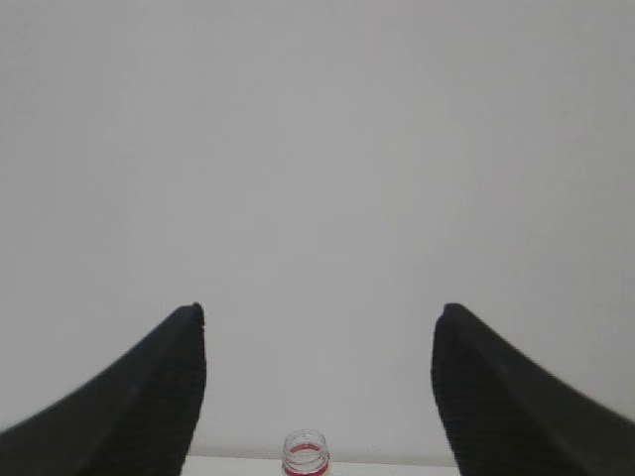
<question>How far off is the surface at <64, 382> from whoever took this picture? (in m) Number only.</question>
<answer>0.624</answer>
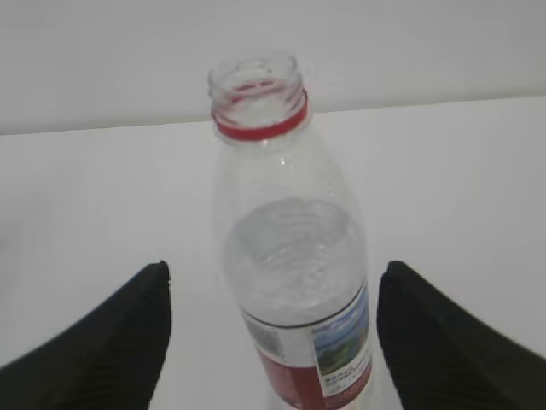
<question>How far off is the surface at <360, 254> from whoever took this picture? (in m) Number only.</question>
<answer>0.338</answer>
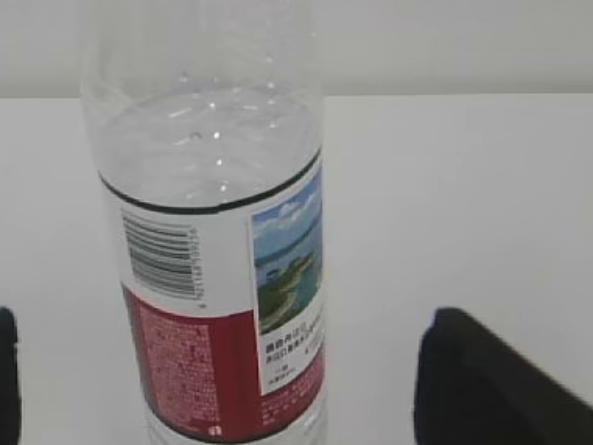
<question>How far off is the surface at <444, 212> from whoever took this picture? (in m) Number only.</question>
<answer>0.386</answer>
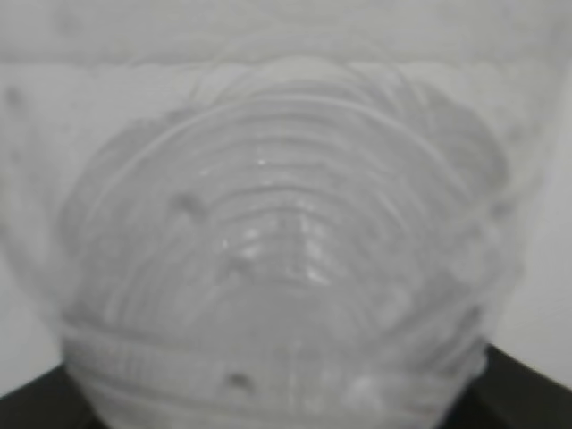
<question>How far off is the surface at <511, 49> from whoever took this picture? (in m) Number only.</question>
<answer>0.362</answer>
